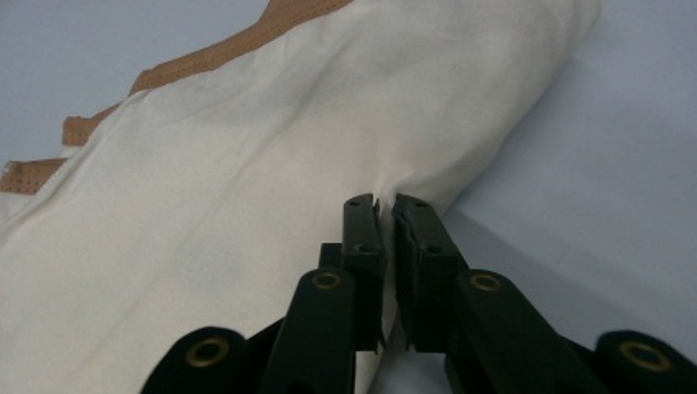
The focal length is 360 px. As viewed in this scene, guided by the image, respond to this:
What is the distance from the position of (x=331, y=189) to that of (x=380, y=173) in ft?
0.047

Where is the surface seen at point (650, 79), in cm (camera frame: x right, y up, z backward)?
(10.1, 3.9, -11.9)

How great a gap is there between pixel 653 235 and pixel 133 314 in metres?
0.160

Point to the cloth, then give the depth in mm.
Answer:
[249, 164], 106 mm

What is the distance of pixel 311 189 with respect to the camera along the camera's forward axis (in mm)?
101

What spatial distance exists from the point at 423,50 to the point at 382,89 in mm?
16

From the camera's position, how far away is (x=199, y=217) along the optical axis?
102 mm

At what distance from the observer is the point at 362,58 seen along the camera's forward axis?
103 mm

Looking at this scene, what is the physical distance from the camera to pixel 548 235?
10.9 centimetres

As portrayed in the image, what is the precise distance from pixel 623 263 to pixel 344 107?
0.093 meters

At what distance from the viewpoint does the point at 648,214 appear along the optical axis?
106 mm

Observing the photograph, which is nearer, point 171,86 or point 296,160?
point 296,160

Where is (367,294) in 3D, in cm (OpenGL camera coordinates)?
(0.4, -2.0, -7.2)

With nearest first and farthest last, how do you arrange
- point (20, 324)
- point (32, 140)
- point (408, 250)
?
point (408, 250) → point (20, 324) → point (32, 140)

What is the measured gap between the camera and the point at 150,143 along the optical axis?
13.0 centimetres

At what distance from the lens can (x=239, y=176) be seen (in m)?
0.105

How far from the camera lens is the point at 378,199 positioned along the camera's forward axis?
0.312 feet

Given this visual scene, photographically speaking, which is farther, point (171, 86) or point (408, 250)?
point (171, 86)
